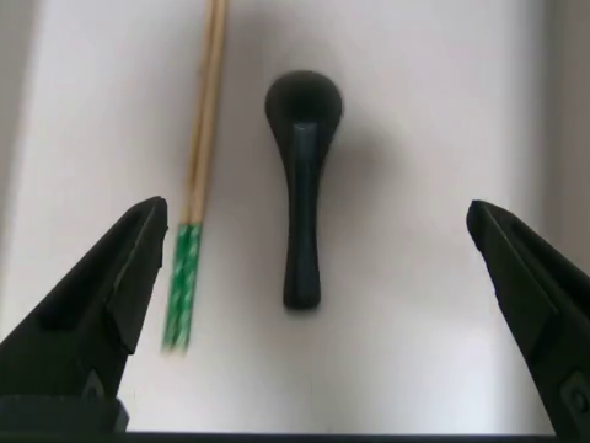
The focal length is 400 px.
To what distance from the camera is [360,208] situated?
0.242 m

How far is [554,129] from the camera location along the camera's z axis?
0.224 metres

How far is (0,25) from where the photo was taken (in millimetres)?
221

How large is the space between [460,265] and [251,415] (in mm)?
153

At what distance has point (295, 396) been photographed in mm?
238

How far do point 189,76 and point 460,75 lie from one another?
0.545ft

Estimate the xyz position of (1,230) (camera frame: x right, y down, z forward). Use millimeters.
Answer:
(-176, 5, 237)

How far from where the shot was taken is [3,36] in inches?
8.80

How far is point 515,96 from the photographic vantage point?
9.51 inches

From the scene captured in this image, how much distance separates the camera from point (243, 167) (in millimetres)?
246

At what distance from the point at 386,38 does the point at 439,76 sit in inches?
1.58

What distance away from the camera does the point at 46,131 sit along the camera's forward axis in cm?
24.6

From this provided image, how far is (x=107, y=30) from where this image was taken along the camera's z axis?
0.822ft

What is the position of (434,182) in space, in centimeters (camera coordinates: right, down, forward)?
(8.3, -2.3, 24.1)

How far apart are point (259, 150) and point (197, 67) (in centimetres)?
6.6

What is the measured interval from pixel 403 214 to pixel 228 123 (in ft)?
0.395

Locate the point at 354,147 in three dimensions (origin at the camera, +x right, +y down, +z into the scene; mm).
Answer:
(36, -45, 244)

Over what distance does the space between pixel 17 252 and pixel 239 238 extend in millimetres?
137
